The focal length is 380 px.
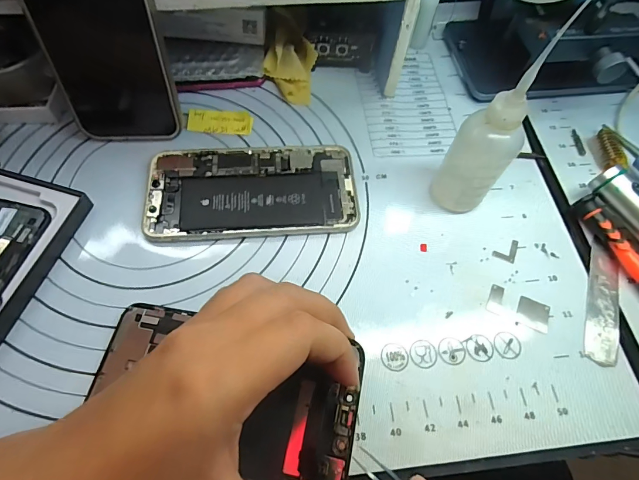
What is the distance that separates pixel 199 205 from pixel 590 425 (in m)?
0.275

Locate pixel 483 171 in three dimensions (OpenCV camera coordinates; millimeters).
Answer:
(105, -44, 244)

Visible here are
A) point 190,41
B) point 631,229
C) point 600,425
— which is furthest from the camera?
point 190,41

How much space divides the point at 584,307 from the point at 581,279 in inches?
0.79

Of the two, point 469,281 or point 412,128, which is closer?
point 469,281

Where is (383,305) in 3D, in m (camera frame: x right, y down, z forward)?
(0.041, 0.042, 0.247)

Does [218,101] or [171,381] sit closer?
[171,381]

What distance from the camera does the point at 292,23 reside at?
1.075 ft

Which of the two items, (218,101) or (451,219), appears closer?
(451,219)

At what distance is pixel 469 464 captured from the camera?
20.7 centimetres

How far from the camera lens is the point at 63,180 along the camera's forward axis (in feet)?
0.905

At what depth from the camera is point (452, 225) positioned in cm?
27.6

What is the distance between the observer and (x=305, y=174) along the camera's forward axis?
0.285m

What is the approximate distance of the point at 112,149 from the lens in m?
0.292

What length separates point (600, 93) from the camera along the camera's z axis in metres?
0.342

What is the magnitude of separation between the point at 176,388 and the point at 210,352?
17 millimetres

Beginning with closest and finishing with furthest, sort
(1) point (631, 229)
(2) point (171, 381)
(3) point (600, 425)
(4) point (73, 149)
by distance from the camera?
(2) point (171, 381)
(3) point (600, 425)
(1) point (631, 229)
(4) point (73, 149)

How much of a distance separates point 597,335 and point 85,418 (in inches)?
11.19

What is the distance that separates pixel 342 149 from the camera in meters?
0.297

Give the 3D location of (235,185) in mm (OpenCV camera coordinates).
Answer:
(-61, -40, 279)

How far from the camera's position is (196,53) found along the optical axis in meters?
0.316

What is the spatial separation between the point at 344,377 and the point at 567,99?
0.323 metres

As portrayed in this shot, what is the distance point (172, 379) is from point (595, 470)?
1.061 meters
